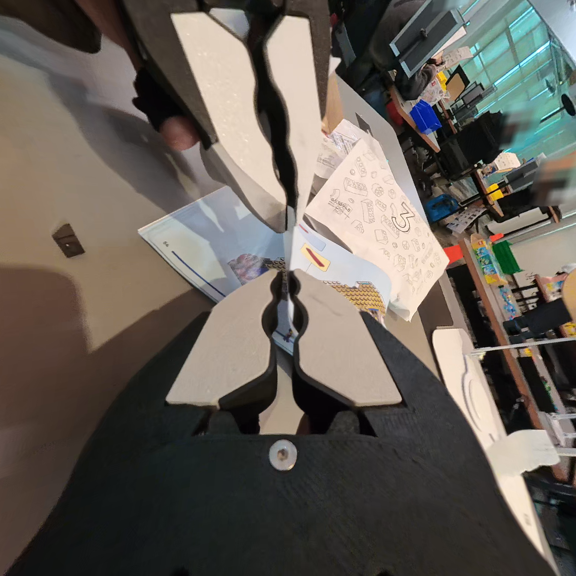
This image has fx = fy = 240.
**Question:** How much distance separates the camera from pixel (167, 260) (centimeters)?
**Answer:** Maybe 16.0 cm.

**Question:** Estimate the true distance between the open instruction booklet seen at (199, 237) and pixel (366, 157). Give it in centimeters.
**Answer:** It comes to 22.1 cm.

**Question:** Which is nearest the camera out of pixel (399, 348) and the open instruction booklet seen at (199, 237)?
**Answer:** Pixel (399, 348) is in front.

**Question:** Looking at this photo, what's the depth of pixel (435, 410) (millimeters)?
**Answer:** It's roughly 62 mm from the lens.

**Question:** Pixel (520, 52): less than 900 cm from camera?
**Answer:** yes

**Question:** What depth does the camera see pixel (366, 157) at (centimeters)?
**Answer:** About 28.3 cm.

